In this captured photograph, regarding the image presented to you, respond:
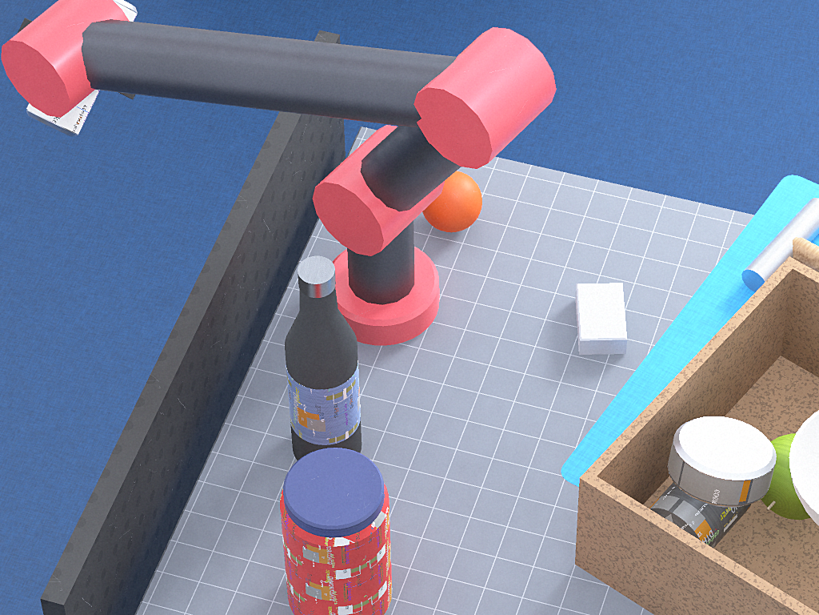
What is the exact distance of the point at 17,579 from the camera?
3.345 meters

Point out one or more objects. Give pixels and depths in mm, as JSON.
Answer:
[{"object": "block", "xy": [601, 319], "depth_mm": 2445}, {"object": "ball", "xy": [455, 204], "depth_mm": 2503}]

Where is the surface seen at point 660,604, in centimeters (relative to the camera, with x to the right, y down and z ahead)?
(20.4, 24.2, 225.2)

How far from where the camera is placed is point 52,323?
3.605m

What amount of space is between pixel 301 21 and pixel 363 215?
5.482 ft

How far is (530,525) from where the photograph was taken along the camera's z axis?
232.9 cm

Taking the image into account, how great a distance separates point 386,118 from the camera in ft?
7.223

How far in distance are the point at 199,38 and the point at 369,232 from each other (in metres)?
0.226

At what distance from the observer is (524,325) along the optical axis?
247.1cm

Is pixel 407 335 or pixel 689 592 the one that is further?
pixel 407 335

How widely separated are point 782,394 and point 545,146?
1424 mm

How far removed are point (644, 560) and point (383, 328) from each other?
35.1 centimetres

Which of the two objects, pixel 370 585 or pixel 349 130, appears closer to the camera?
pixel 370 585

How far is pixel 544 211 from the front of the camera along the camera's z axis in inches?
100.77

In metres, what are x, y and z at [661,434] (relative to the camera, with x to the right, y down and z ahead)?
(0.209, 0.105, 2.288)

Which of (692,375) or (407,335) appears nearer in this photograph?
(692,375)

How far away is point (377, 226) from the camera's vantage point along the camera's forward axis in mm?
2329

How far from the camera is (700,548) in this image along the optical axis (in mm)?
2165
